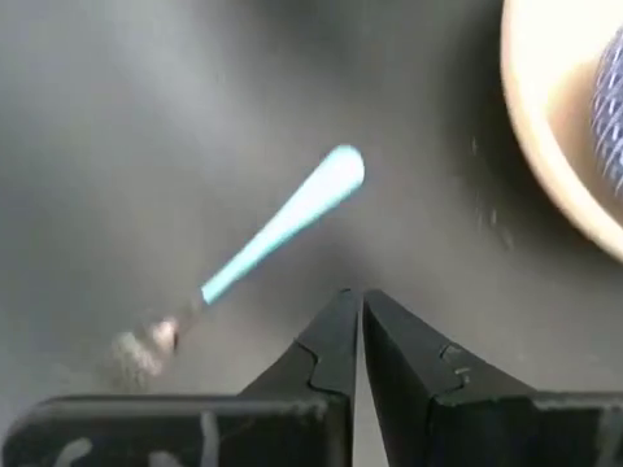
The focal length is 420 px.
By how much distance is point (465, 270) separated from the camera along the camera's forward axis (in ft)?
0.617

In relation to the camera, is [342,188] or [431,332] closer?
[431,332]

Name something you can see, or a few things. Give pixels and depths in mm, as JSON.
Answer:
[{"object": "fork", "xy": [255, 253], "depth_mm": 192}]

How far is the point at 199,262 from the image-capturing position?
19.3 cm

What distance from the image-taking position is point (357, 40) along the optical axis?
0.191 meters

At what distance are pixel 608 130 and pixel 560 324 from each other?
0.089m

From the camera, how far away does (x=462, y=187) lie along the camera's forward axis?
0.189m

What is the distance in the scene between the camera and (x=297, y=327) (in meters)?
0.191

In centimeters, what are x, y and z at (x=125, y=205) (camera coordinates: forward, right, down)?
(19.5, -8.5, -1.3)

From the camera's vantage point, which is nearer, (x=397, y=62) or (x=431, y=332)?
(x=431, y=332)

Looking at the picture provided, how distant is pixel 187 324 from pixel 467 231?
135 millimetres

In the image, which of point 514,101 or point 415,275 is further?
point 415,275

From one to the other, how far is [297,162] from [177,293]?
8.1 centimetres

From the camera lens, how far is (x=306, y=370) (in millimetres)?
65

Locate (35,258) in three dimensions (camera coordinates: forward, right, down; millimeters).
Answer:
(196, -128, 12)

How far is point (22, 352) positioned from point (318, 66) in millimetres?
190

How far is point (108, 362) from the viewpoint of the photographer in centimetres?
19.4

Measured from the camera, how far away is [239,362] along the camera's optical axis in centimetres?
19.2
